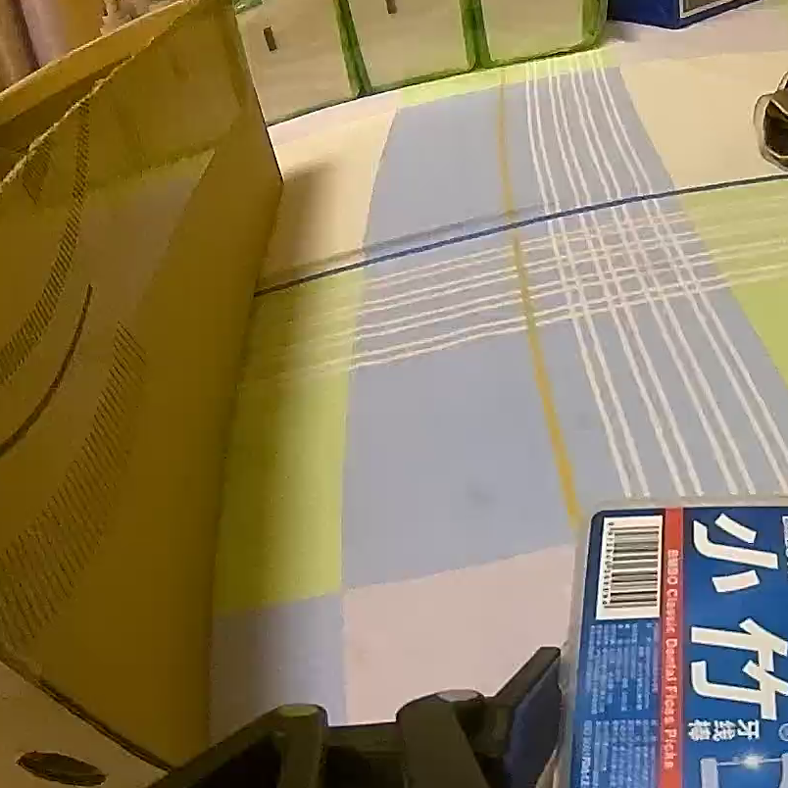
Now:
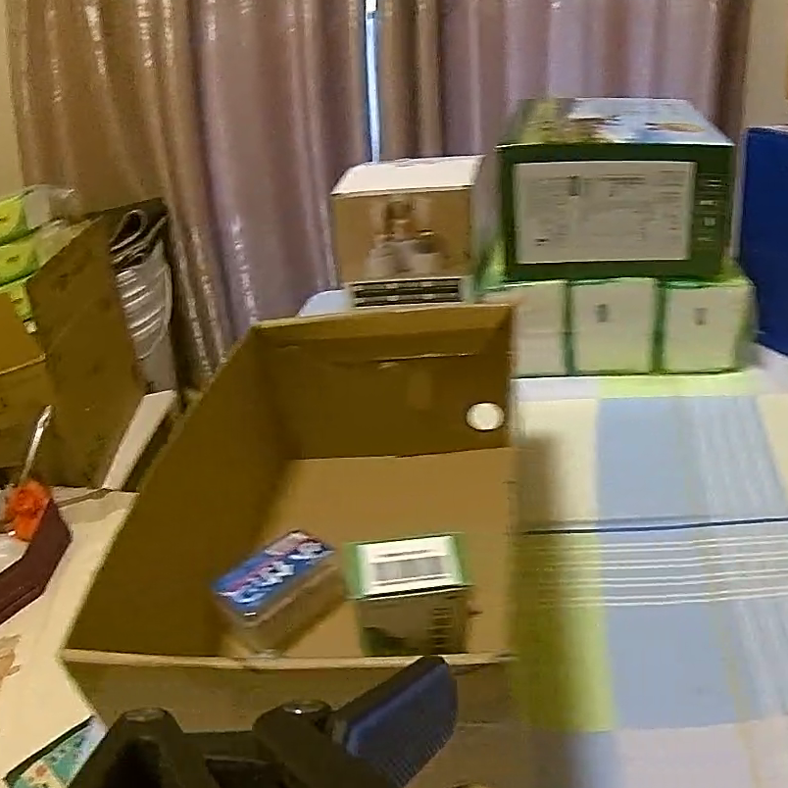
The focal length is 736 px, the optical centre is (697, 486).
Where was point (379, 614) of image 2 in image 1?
out of view
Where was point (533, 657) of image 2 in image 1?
[225, 477]
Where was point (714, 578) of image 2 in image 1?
[537, 293]
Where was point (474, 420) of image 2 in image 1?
hidden
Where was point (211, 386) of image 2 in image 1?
out of view
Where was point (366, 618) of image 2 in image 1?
out of view
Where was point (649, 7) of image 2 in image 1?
out of view
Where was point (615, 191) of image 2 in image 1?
out of view
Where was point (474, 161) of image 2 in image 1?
out of view
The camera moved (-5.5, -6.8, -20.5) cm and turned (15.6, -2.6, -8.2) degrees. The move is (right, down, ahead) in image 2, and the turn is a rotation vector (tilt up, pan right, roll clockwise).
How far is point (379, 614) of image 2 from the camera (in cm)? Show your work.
In image 1: out of view, so can't triangulate
Depth by eye ~ 30.7 cm
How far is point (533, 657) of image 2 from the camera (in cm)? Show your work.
In image 1: (225, 477)
Lens distortion: too large to triangulate
Depth by eye ~ 42.5 cm
